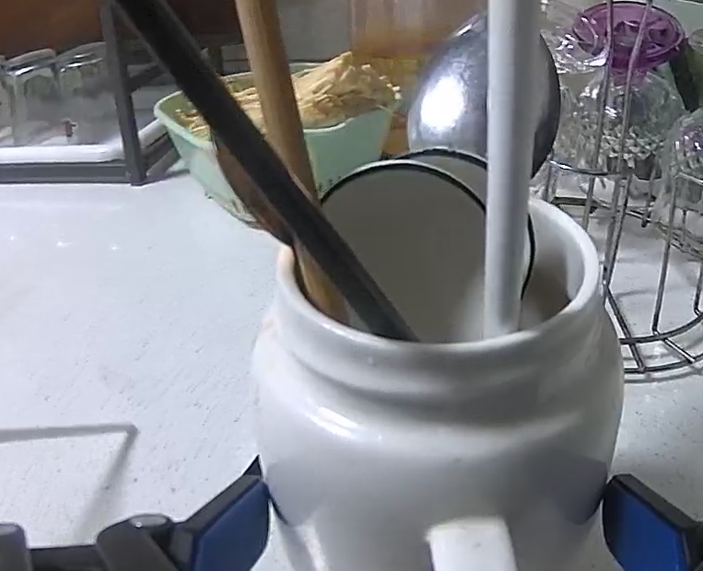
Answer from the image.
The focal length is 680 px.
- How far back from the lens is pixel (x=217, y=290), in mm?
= 365
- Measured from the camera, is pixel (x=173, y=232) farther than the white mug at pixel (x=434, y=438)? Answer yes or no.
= Yes.
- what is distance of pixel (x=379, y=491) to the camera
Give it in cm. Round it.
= 10
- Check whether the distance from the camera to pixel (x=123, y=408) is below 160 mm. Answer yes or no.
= No.
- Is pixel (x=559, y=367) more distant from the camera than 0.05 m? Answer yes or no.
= Yes.
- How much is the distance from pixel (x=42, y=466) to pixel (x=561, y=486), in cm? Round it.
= 23
